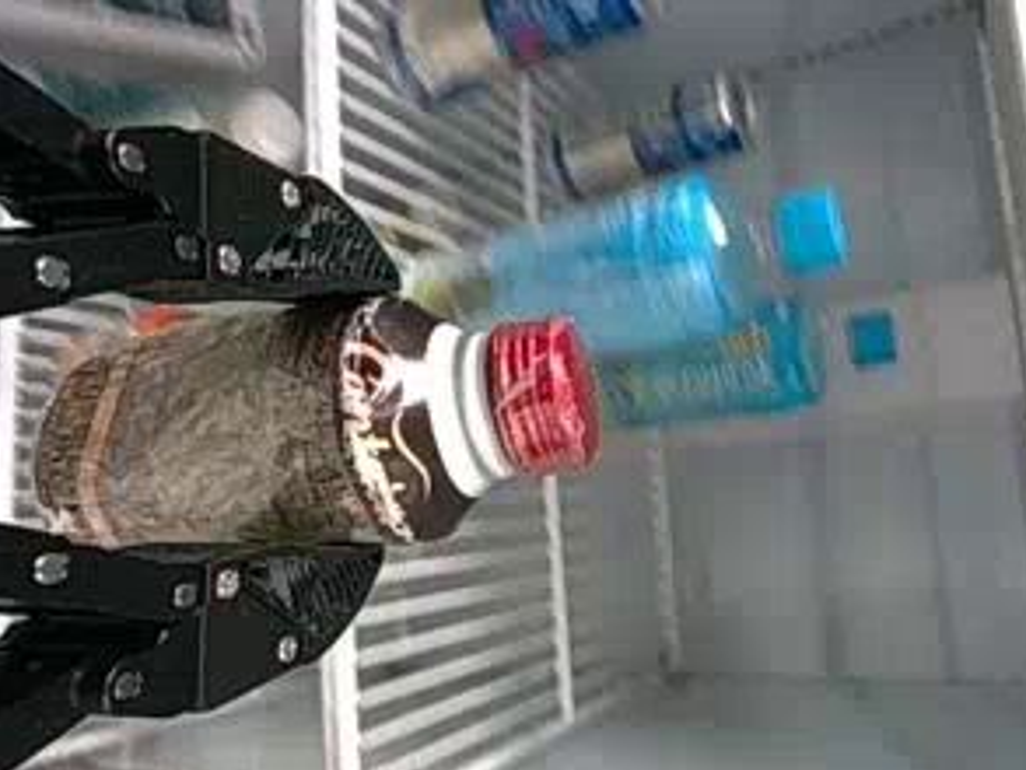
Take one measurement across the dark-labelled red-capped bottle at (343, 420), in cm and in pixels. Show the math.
Actual size ≈ 13.4 cm
Endpoints: (43, 424), (596, 417)
Apparent size = √((596 − 43)² + (424 − 417)²) = 553 px
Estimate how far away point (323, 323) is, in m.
0.169
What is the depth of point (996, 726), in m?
0.418
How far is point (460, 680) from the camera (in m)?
0.409
